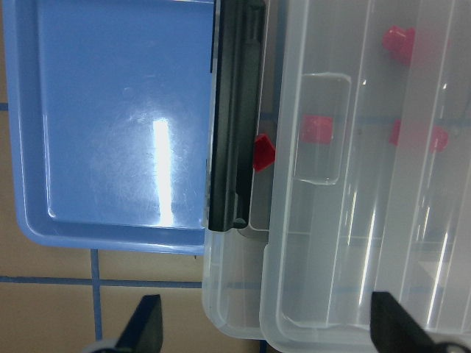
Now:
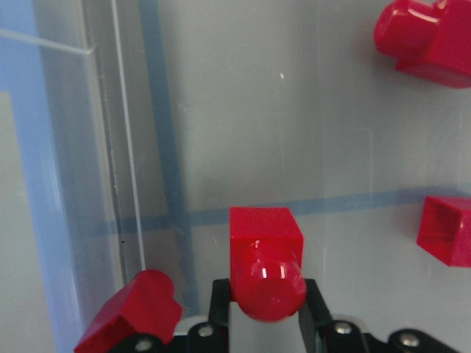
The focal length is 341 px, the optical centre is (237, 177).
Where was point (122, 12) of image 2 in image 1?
[271, 15]
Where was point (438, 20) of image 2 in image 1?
[406, 37]
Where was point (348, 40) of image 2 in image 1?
[369, 41]
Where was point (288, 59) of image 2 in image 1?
[341, 46]
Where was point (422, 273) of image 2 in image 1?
[390, 161]
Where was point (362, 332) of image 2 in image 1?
on the gripper
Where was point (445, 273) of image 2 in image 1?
[401, 163]
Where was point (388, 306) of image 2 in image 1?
[370, 176]
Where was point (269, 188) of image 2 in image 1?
[322, 106]
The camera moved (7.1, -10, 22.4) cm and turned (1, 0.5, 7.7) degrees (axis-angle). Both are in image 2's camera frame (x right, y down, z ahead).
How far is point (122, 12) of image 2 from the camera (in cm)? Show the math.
In image 1: (271, 15)
Lens distortion: small
Corrected for the turn = (271, 15) rotated by (-1, -0.5, -7.7) degrees = (246, 19)
Parallax in x = 246 − 122 = 124 px
Pixels from centre = 246 − 237 = 9 px
Depth = (focal length × move right − pixels from centre × move ahead) / parallax = (341 × 7.1 − 9 × 22.4) / 124 = (2421.1 − 201.6) / 124 = 2219.5 / 124 = 17.9 cm
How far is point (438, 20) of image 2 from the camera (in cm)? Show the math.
In image 1: (406, 37)
Lens distortion: small
Corrected for the turn = (406, 37) rotated by (-1, -0.5, -7.7) degrees = (381, 24)
Parallax in x = 381 − 438 = -57 px
Pixels from centre = 381 − 237 = 144 px
Depth = (focal length × move right − pixels from centre × move ahead) / parallax = (341 × 7.1 − 144 × 22.4) / (-57) = (2421.1 − 3225.6) / (-57) = -804.5 / (-57) = 14.1 cm
